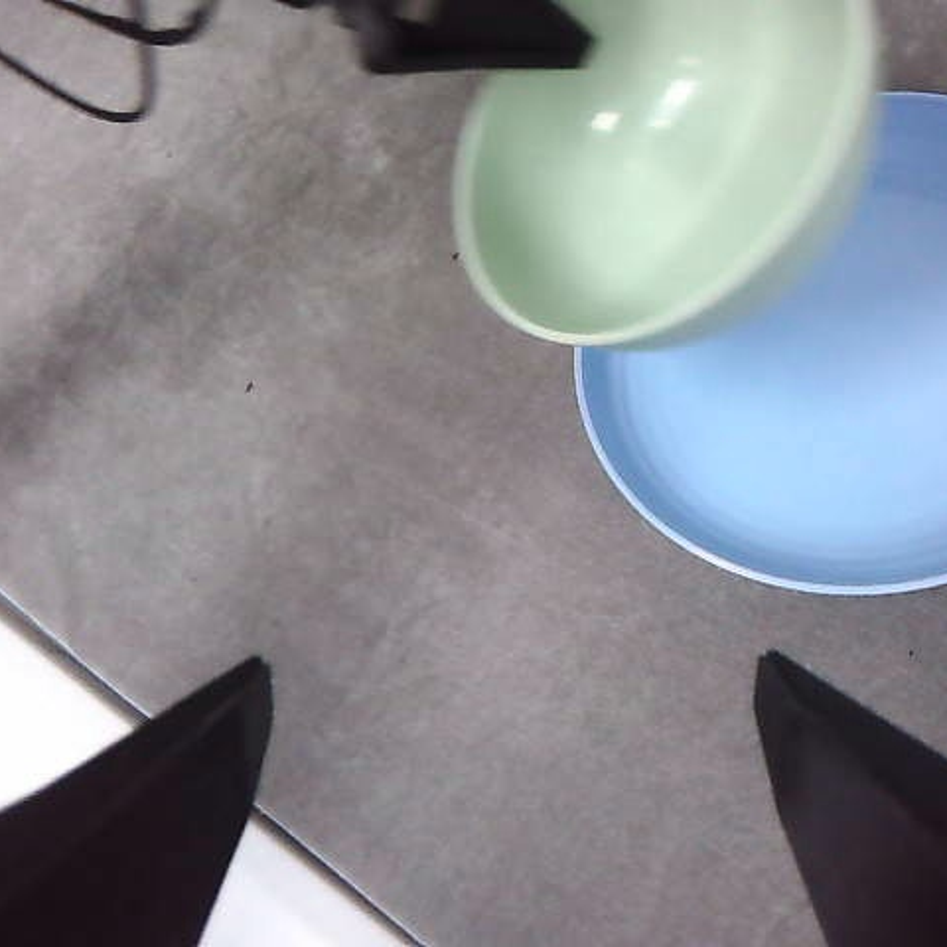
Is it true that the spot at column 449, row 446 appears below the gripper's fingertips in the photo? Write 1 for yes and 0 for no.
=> 0
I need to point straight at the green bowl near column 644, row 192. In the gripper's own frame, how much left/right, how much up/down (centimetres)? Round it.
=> Right 5 centimeters / up 5 centimeters
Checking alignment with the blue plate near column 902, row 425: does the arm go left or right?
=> Right
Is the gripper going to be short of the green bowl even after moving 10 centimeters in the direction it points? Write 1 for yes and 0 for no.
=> 1
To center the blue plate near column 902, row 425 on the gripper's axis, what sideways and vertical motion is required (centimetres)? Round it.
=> Right 14 centimeters / down 3 centimeters
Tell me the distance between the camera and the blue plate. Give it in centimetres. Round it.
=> 33 centimeters
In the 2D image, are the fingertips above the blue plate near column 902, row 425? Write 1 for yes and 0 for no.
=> 0
